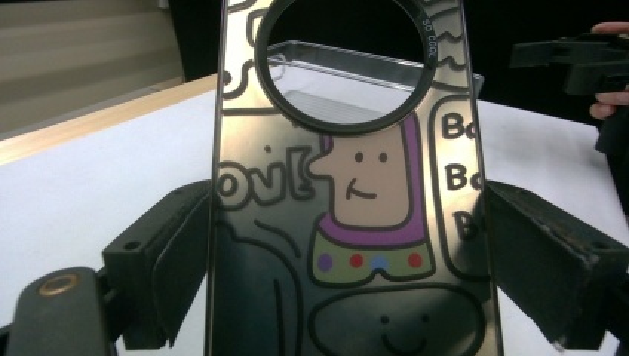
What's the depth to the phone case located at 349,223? 8.0 cm.
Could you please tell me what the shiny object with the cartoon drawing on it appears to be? It appears to be a phone case with a large round opening near its top.
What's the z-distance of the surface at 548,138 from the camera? 41.3 cm.
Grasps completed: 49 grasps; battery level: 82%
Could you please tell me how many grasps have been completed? 49 grasps have been completed.
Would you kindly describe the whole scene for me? A gripper with two black fingers is holding up a shiny phone case decorated with a cartoon character wearing a purple hood. Behind it is a white tabletop with a clear plastic tray on it. At the right edge, a person's fingers can be seen holding a black device.
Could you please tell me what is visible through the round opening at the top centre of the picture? Part of a clear plastic tray on the white table is visible there.
